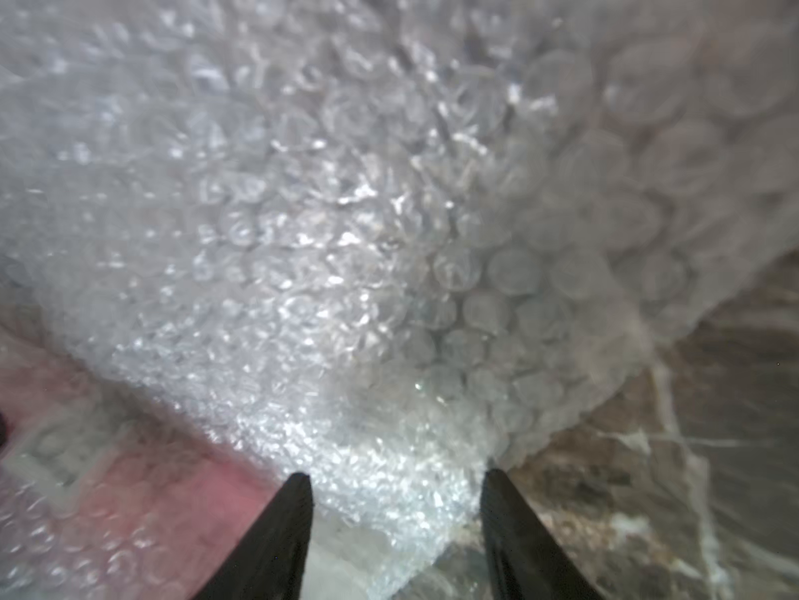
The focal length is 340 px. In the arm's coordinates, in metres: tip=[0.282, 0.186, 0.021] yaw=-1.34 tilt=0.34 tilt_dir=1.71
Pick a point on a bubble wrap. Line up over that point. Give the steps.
Bubble wrap: at (374, 226)
Where the gripper would land: (412, 455)
Gap right in the picture ≈ -0.010 m
Gap up in the picture ≈ 0.067 m
Picture right, in the arm's axes = (cos(yaw), sin(yaw)) = (cos(-1.34), sin(-1.34)) = (0.229, -0.973)
Picture up, in the arm's axes = (-sin(yaw), cos(yaw)) = (0.973, 0.229)
Move = gap right · picture right + gap up · picture up = -0.010 · (0.229, -0.973) + 0.067 · (0.973, 0.229) = (0.063, 0.025) m
Target = tip + move = (0.282, 0.186) + (0.063, 0.025) = (0.345, 0.211) m
Length of the move = √(0.063² + 0.025²) = 0.068 m
Lined up to begin with (within 0.02 m)? 0.068 ≥ 0.02, so no
